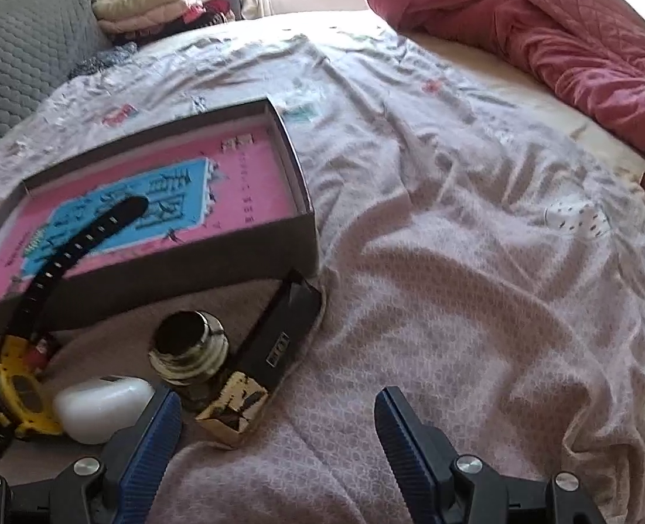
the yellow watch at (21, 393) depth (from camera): 12 cm
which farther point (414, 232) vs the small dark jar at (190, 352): point (414, 232)
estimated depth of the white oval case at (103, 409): 11 cm
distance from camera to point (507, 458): 12 cm
